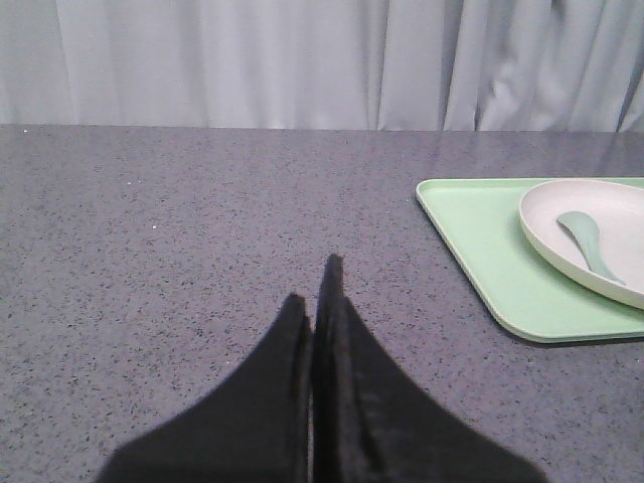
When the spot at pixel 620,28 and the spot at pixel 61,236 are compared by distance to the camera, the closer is the spot at pixel 61,236.
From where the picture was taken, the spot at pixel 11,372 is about 33 cm away.
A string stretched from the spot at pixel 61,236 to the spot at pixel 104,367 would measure 18 cm.
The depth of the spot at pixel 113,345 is 36 cm.
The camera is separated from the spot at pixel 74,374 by 33 cm.
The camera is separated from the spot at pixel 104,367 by 34 cm.
